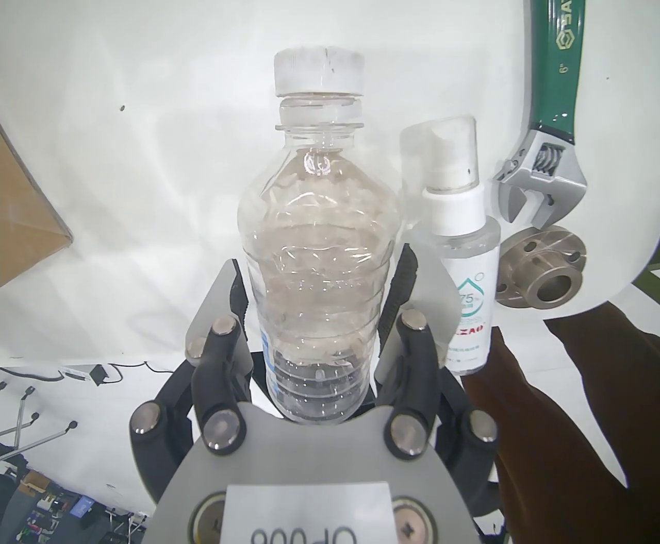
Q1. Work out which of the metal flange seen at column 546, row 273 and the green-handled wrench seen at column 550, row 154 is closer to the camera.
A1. the green-handled wrench

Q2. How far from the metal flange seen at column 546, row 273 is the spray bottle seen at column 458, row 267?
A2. 6.2 cm

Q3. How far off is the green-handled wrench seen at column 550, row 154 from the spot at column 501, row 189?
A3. 2.5 cm

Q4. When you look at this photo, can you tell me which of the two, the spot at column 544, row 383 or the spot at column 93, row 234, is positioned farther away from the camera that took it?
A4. the spot at column 544, row 383

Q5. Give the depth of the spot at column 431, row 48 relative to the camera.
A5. 9.6 cm

